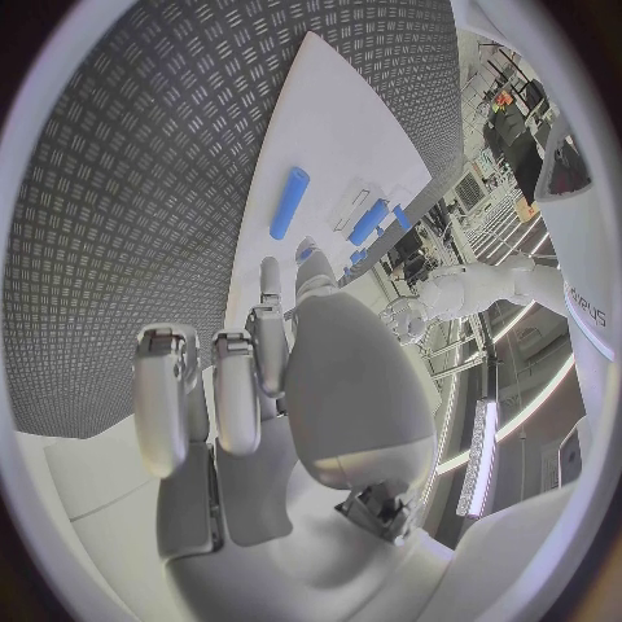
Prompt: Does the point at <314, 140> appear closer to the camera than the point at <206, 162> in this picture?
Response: No.

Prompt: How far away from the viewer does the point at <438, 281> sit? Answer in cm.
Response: 34.8

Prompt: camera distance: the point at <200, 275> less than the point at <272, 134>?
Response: No.

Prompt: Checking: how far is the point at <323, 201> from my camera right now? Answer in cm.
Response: 16.5

